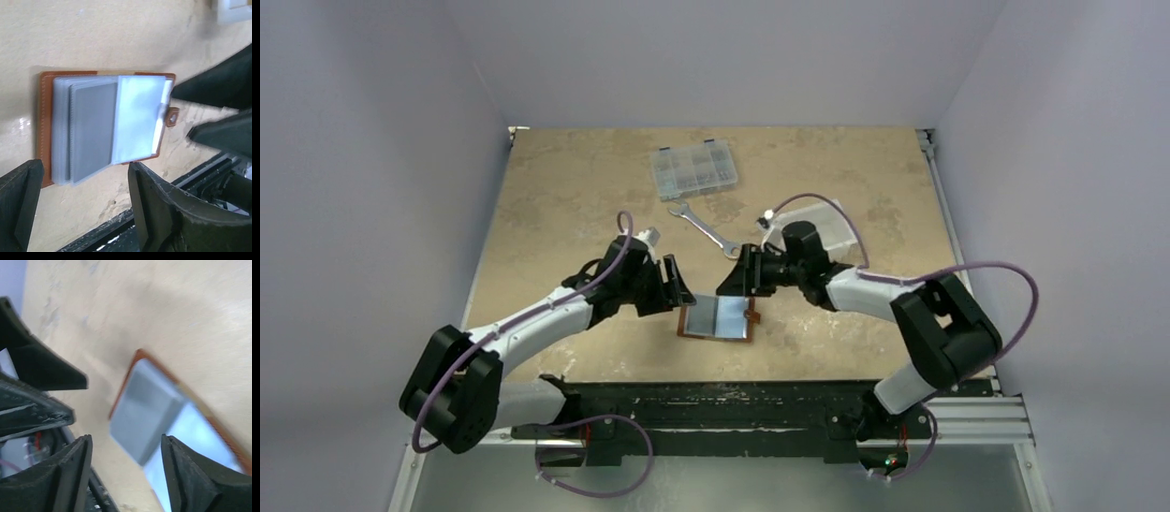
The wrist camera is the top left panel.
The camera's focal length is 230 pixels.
Prompt: How far must I push the gripper forward so the fingertips line up with the holder at (42, 126), in centimetres? Digits only.
Response: 4.3

Prompt: Along the approach vector, what's the offset from the TCP to the grey credit card at (94, 126), in centimetres? Digits only.
Response: 5.7

Prompt: Gripper needs to go left or right to reach the holder at (42, 126)?
Response: left

Prompt: distance left right from fingers to the grey credit card at (94, 126), in centimetres?
Response: right 0.6

